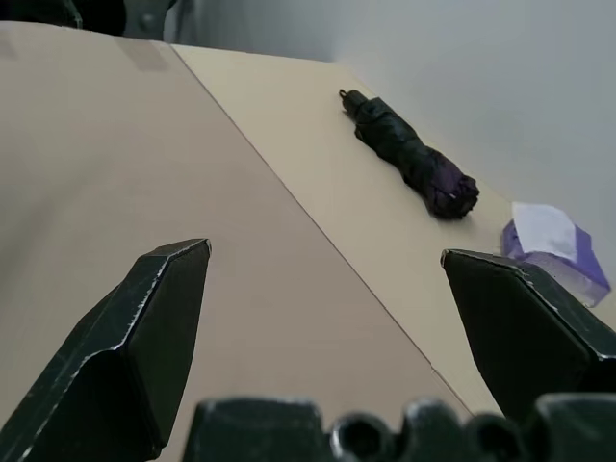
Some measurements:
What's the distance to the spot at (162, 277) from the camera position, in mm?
70 millimeters

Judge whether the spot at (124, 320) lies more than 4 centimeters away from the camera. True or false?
true

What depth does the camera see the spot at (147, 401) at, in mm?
62 millimeters

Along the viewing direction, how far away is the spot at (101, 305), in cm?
6 centimeters

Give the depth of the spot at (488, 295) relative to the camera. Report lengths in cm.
8 centimeters

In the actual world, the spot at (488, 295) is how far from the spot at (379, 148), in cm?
52 centimeters

